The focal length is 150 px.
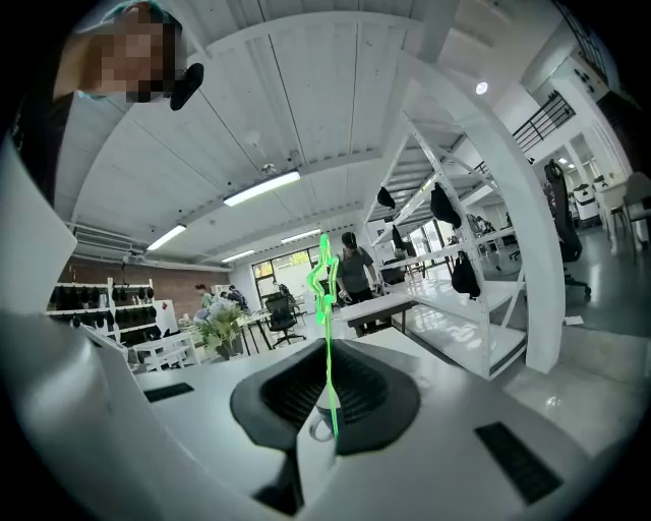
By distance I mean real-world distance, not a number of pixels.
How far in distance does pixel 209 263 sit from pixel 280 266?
2.988 meters

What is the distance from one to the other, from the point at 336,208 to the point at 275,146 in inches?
125.46

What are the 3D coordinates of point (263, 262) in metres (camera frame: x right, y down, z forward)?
(-2.280, 0.040, 5.244)

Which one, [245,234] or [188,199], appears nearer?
[188,199]

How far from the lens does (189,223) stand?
108.36 inches

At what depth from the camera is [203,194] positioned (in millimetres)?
2410

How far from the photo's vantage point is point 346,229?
597.8cm

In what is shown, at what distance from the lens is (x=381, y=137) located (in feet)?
7.496

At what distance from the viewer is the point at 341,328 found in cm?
377.6

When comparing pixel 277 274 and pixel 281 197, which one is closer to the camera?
pixel 281 197

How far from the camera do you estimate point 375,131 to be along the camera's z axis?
2.162 m

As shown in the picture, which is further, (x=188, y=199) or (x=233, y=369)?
(x=188, y=199)

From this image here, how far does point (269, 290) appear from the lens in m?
5.243

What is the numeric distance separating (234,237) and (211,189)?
2606 mm

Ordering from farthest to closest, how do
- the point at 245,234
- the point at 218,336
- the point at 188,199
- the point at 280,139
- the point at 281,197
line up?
the point at 245,234
the point at 281,197
the point at 188,199
the point at 280,139
the point at 218,336

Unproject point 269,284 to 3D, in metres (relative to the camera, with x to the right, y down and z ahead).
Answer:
(-2.104, 0.839, 5.261)

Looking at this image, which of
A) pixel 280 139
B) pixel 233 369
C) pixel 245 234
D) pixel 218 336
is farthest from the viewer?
pixel 245 234

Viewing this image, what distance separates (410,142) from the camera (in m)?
1.034

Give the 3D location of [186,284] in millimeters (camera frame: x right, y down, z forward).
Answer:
(-5293, 880, 4544)

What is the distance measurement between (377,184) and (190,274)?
23.266 feet

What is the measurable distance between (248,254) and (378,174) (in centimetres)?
487.3

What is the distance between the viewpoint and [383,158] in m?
2.631

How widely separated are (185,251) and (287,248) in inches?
146.37
